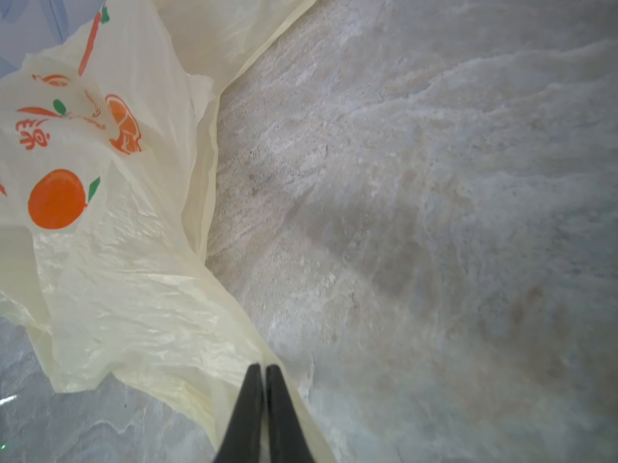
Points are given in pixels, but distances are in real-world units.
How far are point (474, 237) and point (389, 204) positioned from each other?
48mm

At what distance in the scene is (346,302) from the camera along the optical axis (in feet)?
0.578

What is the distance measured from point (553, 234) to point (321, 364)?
0.141 m

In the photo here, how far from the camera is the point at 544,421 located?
5.54 inches

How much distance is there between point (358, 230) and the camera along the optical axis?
182 millimetres

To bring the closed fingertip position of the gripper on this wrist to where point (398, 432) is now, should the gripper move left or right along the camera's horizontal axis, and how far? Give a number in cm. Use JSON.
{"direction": "right", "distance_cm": 6.3}

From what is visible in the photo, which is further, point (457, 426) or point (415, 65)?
point (415, 65)

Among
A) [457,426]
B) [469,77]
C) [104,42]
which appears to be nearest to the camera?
[457,426]

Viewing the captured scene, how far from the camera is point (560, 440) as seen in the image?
13.8 cm

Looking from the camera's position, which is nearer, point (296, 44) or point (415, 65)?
point (415, 65)

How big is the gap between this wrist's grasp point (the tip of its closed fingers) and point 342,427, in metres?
0.099

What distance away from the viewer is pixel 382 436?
157 mm

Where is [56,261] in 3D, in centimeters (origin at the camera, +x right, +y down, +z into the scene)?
(-17.6, 2.0, 15.6)

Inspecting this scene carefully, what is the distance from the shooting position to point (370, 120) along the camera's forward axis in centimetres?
19.2

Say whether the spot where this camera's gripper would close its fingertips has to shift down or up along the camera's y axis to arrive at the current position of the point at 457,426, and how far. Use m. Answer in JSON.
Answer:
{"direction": "down", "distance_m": 0.044}

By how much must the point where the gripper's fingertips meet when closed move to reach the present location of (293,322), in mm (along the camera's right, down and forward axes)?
(2, 10, 91)

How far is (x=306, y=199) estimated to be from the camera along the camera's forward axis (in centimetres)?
19.8

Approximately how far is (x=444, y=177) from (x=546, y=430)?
12.4 cm

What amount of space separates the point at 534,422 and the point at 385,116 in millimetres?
174

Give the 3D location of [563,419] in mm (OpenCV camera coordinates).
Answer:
(114, 80, 139)

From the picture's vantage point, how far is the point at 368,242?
0.178 meters

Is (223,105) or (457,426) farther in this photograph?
(223,105)

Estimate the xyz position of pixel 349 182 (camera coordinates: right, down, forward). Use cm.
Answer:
(2.7, -3.2, 18.9)

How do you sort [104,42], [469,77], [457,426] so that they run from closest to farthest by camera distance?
[457,426]
[469,77]
[104,42]

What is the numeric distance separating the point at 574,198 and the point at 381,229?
9.0cm

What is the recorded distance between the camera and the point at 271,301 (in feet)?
0.631

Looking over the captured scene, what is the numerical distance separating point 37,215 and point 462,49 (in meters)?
0.308
